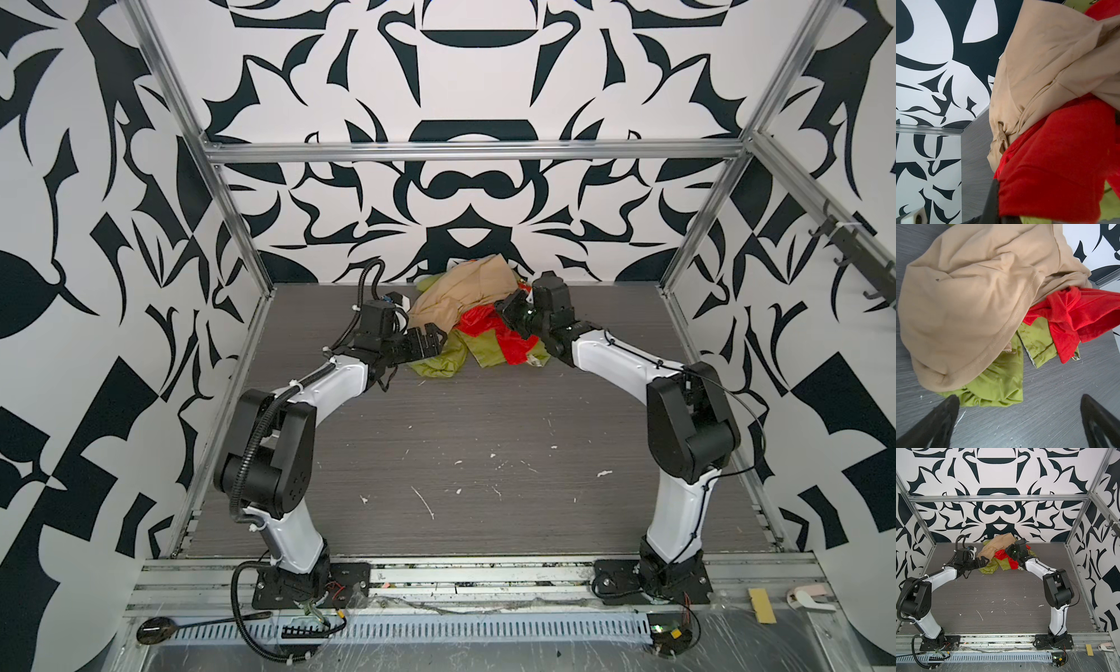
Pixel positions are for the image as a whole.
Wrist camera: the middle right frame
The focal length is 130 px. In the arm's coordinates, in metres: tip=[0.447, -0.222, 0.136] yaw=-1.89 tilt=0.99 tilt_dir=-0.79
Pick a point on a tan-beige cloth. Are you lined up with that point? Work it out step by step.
Tan-beige cloth: at (970, 301)
Where the gripper would land if lowered vertically: (978, 396)
Gap right in the picture: about -0.030 m
Gap up in the picture: about 0.107 m
Picture right, in the arm's axes = (cos(yaw), sin(yaw)) = (cos(-1.89), sin(-1.89)) = (-0.314, -0.949)
Picture up, in the arm's axes = (-sin(yaw), cos(yaw)) = (0.949, -0.314)
Move = gap right * picture right + gap up * picture up = -0.030 * (-0.314, -0.949) + 0.107 * (0.949, -0.314) = (0.111, -0.005) m
Goal = tip + move = (0.447, -0.222) + (0.111, -0.005) = (0.558, -0.227) m
Distance to move = sqrt(0.111^2 + (-0.005)^2) = 0.111 m
Lined up (within 0.02 m)? 0.111 >= 0.02, so no
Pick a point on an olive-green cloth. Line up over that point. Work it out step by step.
Olive-green cloth: at (998, 385)
Where the gripper would land if lowered vertically: (978, 396)
Gap right in the picture: about 0.023 m
Gap up in the picture: about 0.012 m
Picture right, in the arm's axes = (cos(yaw), sin(yaw)) = (cos(-1.89), sin(-1.89)) = (-0.314, -0.949)
Picture up, in the arm's axes = (-sin(yaw), cos(yaw)) = (0.949, -0.314)
Move = gap right * picture right + gap up * picture up = 0.023 * (-0.314, -0.949) + 0.012 * (0.949, -0.314) = (0.004, -0.026) m
Goal = tip + move = (0.447, -0.222) + (0.004, -0.026) = (0.451, -0.248) m
Distance to move = sqrt(0.004^2 + (-0.026)^2) = 0.026 m
Lined up already (within 0.02 m)? 0.026 >= 0.02, so no
